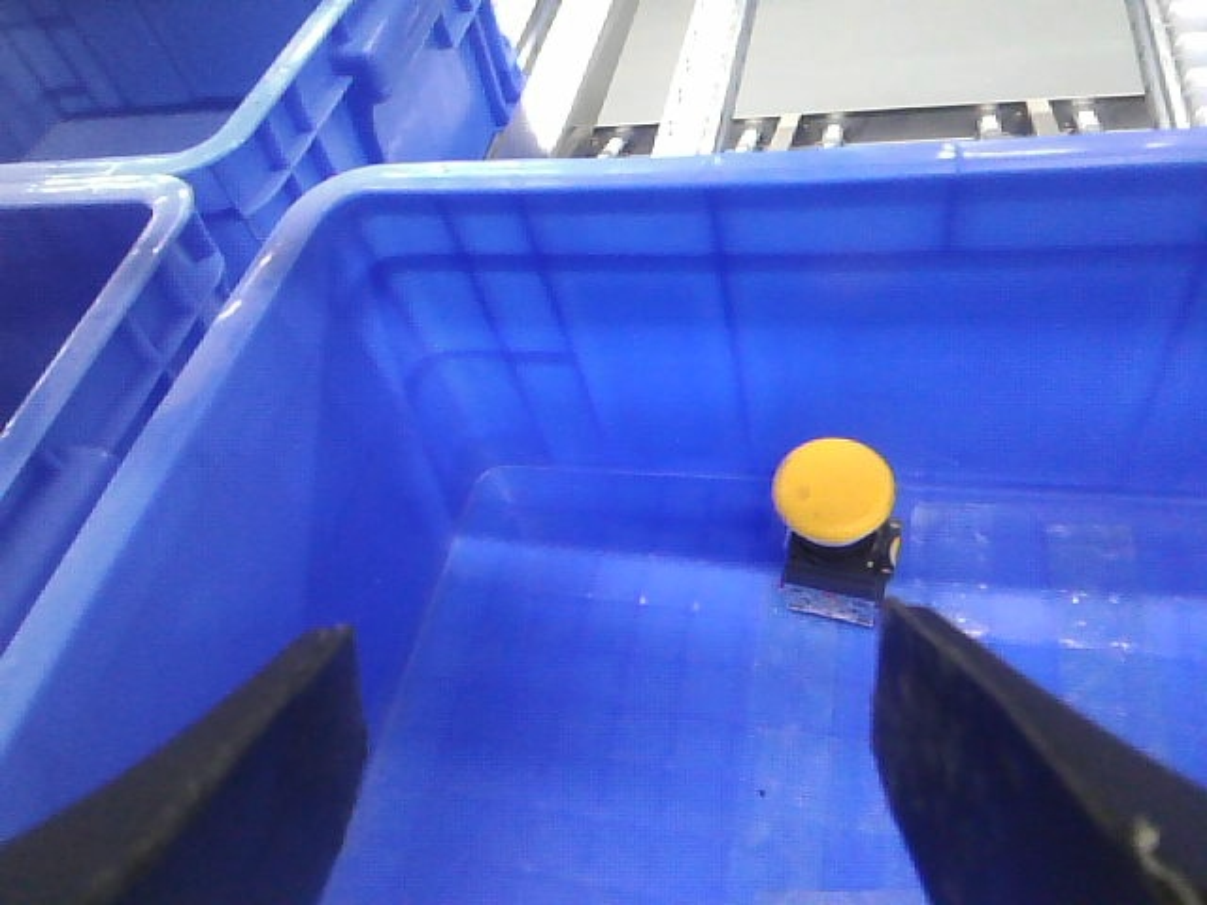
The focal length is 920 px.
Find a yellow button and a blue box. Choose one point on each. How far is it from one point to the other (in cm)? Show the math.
Yellow button: pixel (832, 489), depth ≈ 29.1 cm
Blue box: pixel (493, 406), depth ≈ 38.6 cm
Gap across the image ≈ 12.3 cm
Depth gap = 38.6 − 29.1 = 9.5 cm
Total distance = √(gap across the image² + depth gap²) = √(12.3² + 9.5²) = 15.5 cm
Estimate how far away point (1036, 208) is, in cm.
25.6
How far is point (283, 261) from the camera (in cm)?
29.2
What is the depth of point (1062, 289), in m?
0.28
